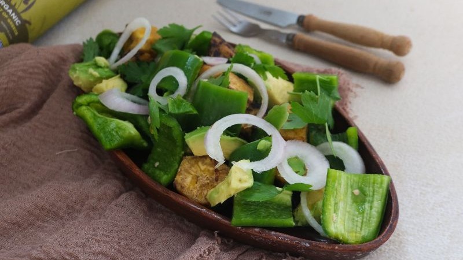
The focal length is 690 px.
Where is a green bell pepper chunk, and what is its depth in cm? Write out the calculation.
Pixel: (107, 125)
Endpoints: (74, 100), (144, 148)
Apparent size = √((144 − 74)² + (148 − 100)²) = 85 px
True size ≈ 6.1 cm
Depth = focal length × true size ÷ apparent size = 690 × 6.1 ÷ 85 = 49.5 cm
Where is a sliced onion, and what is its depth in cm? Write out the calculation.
Pixel: (249, 120)
Endpoints: (206, 133), (284, 150)
Apparent size = √((284 − 206)² + (150 − 133)²) = 80 px
True size ≈ 5.4 cm
Depth = focal length × true size ÷ apparent size = 690 × 5.4 ÷ 80 = 46.6 cm
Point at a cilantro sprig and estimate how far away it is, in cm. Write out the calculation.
Pixel: (270, 190)
Endpoints: (240, 194), (311, 186)
Apparent size = √((311 − 240)² + (194 − 186)²) = 71 px
True size ≈ 4.7 cm
Depth = focal length × true size ÷ apparent size = 690 × 4.7 ÷ 71 = 45.7 cm
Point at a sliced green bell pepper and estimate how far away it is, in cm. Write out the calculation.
Pixel: (165, 152)
Endpoints: (159, 182), (172, 117)
Apparent size = √((172 − 159)² + (182 − 117)²) = 66 px
True size ≈ 4.7 cm
Depth = focal length × true size ÷ apparent size = 690 × 4.7 ÷ 66 = 49.1 cm
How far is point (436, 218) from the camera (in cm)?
51.5
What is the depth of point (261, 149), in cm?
45.9
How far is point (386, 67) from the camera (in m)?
0.624
